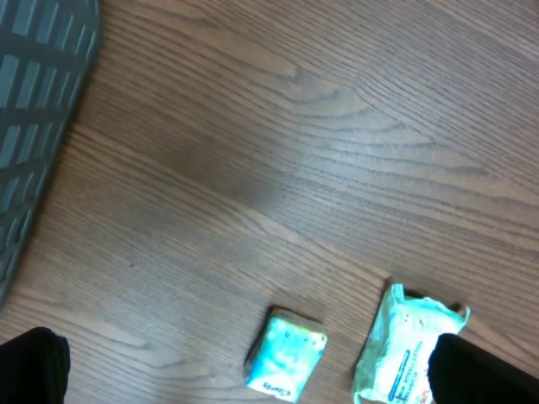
the small teal packet located at column 289, row 346 grasp width ... 0.055 m
camera range to the small teal packet located at column 289, row 346 ... 0.337 m
